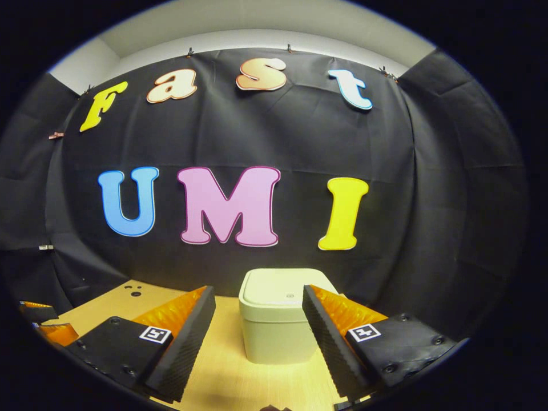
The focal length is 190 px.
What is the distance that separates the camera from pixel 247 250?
0.635 m

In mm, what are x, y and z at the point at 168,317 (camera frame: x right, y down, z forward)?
(-60, 75, 75)

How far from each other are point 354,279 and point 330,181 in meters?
0.496

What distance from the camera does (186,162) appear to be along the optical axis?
0.558 meters

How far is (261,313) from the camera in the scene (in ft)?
0.893

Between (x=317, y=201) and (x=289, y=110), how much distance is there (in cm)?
37.6

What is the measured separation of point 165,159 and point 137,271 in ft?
2.022

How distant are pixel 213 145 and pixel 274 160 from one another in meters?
0.213

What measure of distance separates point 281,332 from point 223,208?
18.02 inches

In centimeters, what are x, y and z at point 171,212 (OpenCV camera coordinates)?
(-36.4, 2.7, 58.2)

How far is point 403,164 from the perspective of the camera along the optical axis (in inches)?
23.91

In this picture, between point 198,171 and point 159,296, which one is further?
point 159,296

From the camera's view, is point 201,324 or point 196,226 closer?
point 201,324

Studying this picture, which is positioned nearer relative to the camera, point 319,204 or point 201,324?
point 201,324

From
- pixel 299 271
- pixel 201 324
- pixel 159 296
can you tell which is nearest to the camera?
pixel 201 324

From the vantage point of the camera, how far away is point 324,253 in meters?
0.655

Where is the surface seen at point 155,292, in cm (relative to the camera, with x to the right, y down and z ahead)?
(-55.6, 47.3, 64.6)

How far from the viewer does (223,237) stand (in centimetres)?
61.7

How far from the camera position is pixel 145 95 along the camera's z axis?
1.545 feet

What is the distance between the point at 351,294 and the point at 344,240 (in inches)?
13.26

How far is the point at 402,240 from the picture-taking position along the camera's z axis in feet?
2.076

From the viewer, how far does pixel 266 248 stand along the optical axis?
63.8 cm

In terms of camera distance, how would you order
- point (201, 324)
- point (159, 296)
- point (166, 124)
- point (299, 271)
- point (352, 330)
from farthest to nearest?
point (159, 296) → point (166, 124) → point (299, 271) → point (201, 324) → point (352, 330)
